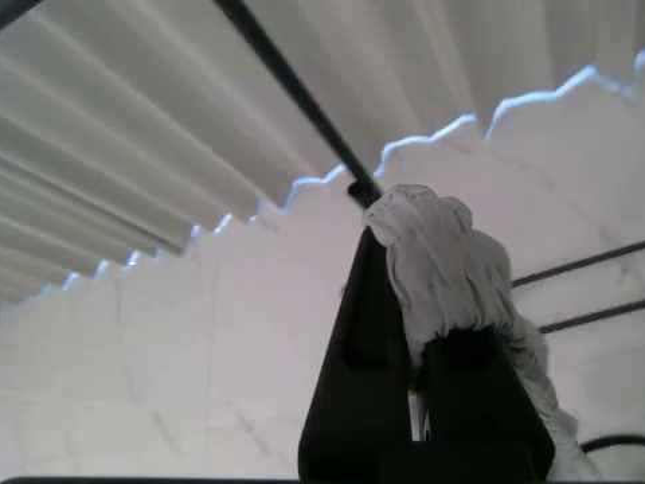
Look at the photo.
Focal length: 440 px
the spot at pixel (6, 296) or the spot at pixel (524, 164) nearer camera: The spot at pixel (524, 164).
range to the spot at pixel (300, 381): 136 cm.
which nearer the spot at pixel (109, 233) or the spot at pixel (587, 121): The spot at pixel (587, 121).
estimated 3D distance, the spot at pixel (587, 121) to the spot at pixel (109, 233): 177 cm.
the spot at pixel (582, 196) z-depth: 115 cm.
